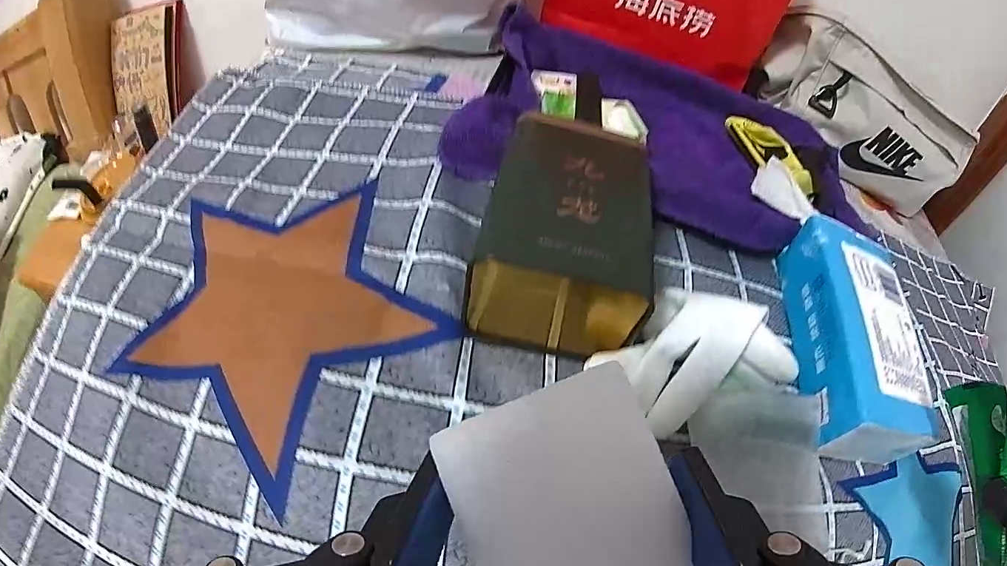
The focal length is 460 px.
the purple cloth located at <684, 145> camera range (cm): 36
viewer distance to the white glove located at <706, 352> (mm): 209
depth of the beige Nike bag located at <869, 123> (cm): 39
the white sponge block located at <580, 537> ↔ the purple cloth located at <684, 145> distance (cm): 36
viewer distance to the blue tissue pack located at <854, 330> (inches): 9
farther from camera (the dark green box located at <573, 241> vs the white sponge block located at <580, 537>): dark green box
